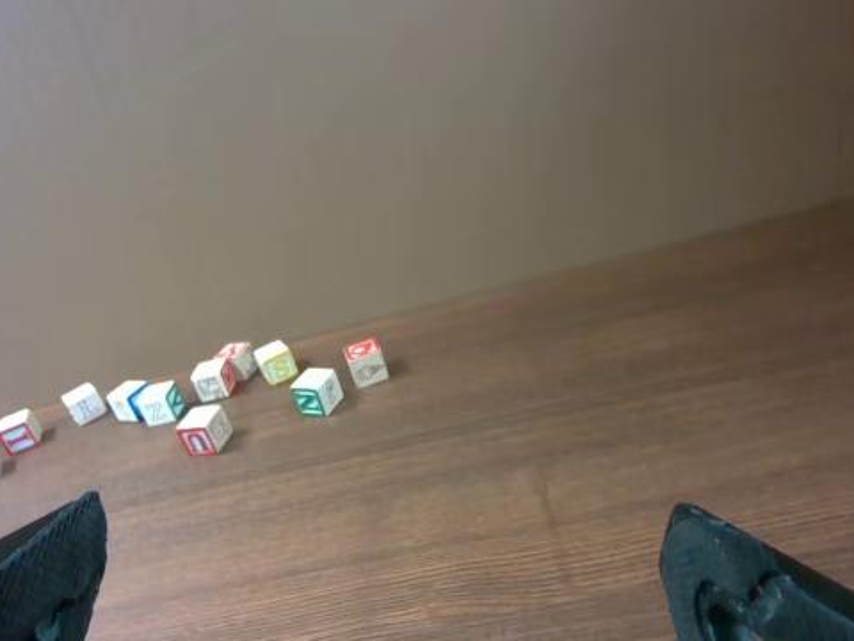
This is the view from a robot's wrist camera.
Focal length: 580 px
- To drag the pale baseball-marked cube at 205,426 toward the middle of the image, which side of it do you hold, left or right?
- right
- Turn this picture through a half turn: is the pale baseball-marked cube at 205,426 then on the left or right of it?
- right
